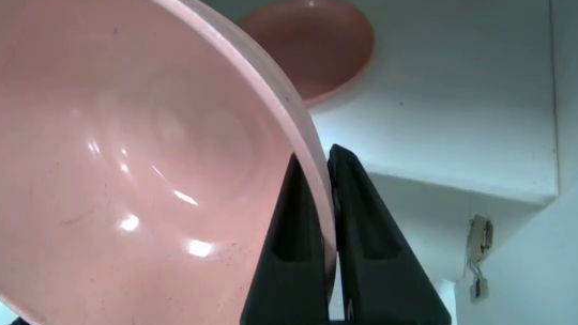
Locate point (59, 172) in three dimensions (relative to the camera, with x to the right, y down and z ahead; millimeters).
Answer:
(-95, 4, 146)

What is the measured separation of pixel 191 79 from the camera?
0.429 ft

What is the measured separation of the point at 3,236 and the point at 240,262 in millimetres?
91

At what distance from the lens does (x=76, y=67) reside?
0.436 feet

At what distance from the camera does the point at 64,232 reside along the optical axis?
14.8 cm

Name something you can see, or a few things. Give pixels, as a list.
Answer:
- plate [318, 42]

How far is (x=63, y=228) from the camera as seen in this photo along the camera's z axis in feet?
0.486

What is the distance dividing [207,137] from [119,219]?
0.057m

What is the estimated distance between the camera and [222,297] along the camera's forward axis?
0.140 m

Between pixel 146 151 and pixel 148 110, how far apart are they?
19mm

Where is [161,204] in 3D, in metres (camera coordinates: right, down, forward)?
(-0.057, 0.019, 0.157)

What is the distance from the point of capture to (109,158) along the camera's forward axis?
15.4cm

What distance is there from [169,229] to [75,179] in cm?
4.4

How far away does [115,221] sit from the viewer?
15.6cm

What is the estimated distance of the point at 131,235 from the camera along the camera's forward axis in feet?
0.513
